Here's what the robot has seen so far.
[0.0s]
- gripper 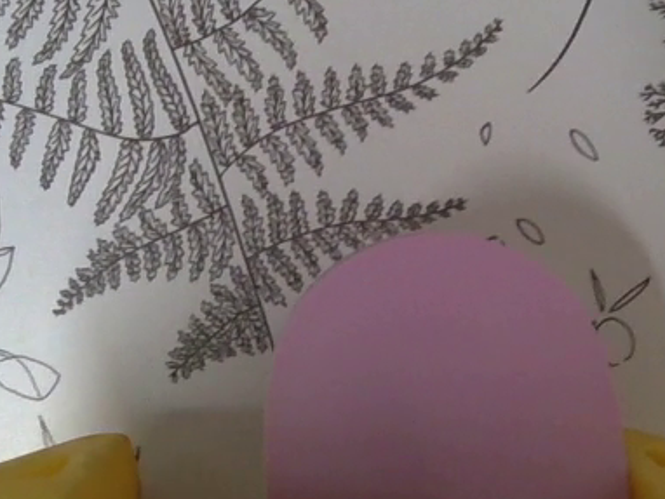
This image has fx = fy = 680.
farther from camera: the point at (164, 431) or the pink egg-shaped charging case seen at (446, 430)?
The point at (164, 431).
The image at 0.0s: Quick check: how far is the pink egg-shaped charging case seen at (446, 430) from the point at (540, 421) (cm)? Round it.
1 cm.
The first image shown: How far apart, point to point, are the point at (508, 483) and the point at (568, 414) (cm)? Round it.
1 cm.
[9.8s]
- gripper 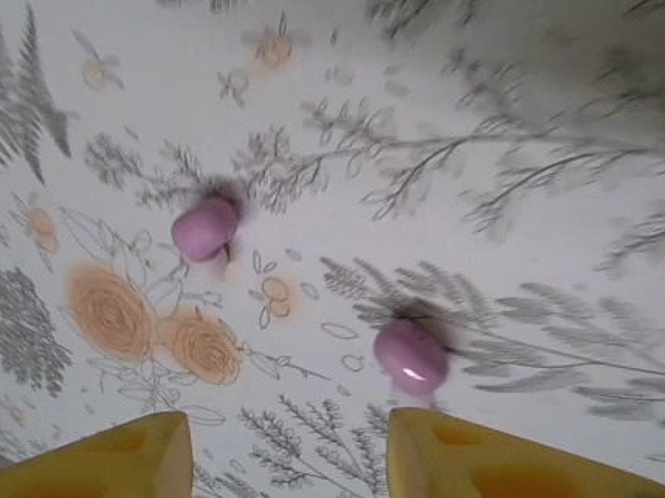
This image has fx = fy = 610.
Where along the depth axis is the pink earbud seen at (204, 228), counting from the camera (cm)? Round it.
17 cm.
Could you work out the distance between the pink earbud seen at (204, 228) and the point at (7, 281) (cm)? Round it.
12 cm.
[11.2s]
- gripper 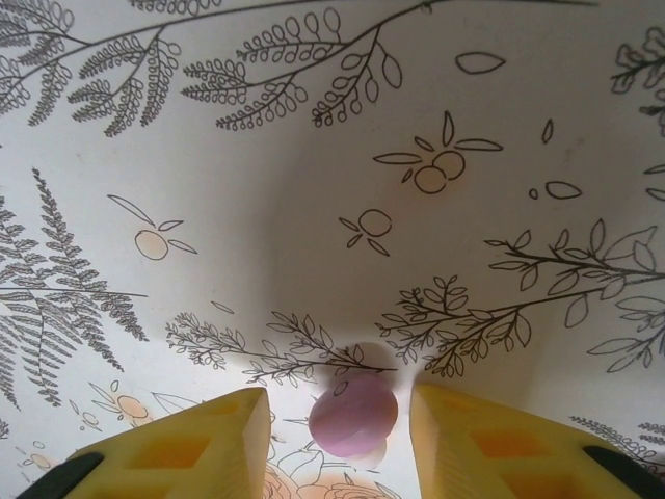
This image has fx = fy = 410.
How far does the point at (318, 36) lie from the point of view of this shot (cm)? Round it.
6 cm.
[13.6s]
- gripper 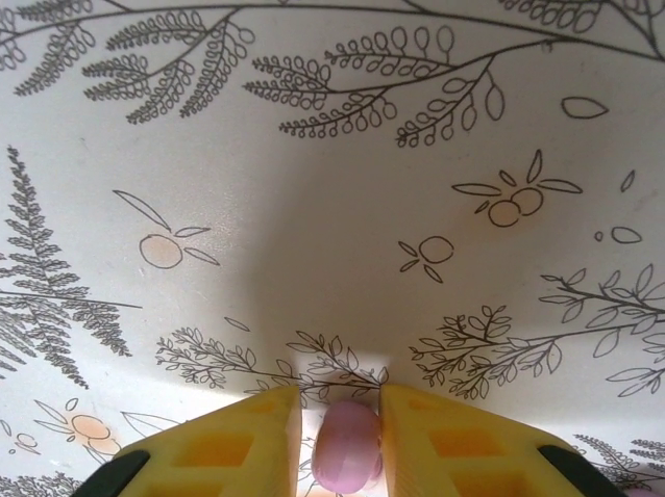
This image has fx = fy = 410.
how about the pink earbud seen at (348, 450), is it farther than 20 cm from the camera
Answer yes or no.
No.
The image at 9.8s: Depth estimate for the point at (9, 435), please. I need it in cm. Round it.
29 cm.
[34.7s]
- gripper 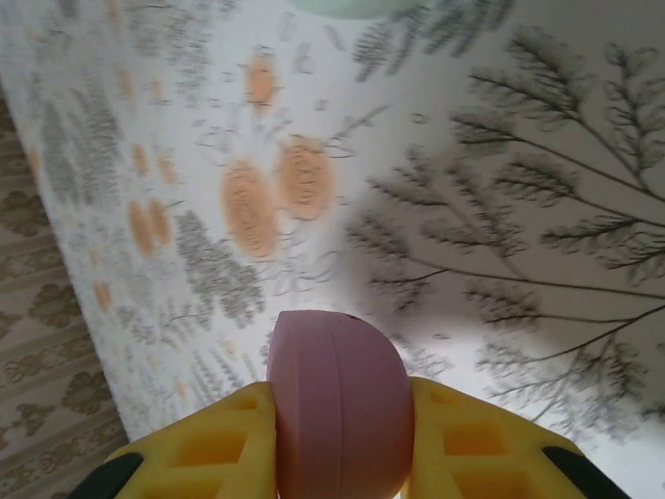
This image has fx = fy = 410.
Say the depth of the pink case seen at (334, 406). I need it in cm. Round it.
7 cm.
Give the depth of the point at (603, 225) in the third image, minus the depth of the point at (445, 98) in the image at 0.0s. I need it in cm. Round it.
-4 cm.
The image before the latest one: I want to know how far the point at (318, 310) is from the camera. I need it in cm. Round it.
8 cm.
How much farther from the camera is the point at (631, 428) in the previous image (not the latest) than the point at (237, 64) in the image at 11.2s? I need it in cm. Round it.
2 cm.
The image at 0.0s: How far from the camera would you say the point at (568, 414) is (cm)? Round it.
8 cm.
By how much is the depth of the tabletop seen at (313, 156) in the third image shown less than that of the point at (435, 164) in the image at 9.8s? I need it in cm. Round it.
8 cm.
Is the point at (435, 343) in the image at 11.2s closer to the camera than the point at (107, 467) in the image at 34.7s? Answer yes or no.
No.
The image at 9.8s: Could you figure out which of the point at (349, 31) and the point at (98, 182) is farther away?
The point at (98, 182).
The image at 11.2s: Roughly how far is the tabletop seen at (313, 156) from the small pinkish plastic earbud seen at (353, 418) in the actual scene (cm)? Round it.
5 cm.
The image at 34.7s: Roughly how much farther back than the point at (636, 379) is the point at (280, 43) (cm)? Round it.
5 cm.
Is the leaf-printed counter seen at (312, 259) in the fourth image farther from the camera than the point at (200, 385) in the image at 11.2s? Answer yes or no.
No.
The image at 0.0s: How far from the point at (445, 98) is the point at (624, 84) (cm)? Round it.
3 cm.
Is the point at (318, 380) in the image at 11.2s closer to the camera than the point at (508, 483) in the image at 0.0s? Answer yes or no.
No.
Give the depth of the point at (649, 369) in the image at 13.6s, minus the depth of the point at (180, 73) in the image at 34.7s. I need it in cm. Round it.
-10 cm.
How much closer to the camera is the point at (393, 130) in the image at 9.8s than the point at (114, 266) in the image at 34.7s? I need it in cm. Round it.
21 cm.
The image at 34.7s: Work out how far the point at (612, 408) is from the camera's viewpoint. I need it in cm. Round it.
9 cm.
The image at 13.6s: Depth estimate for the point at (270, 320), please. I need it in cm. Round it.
8 cm.
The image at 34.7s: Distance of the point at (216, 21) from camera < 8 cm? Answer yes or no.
No.
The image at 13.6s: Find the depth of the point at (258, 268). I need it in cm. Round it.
8 cm.
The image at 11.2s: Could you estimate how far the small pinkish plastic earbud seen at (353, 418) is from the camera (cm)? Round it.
9 cm.
